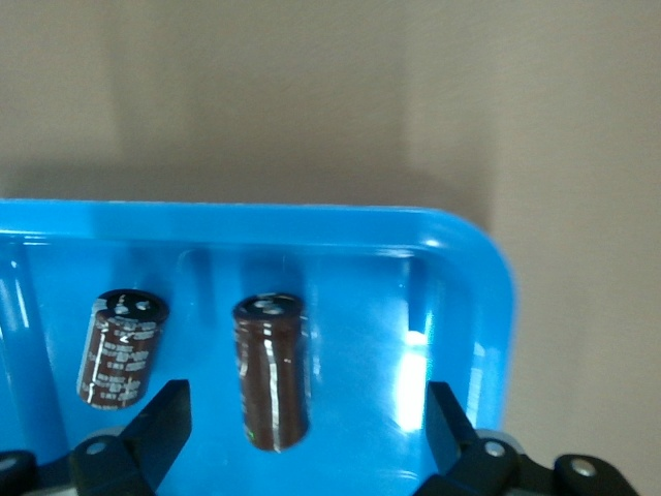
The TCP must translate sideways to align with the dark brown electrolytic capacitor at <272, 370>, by 1.4 cm to the left.
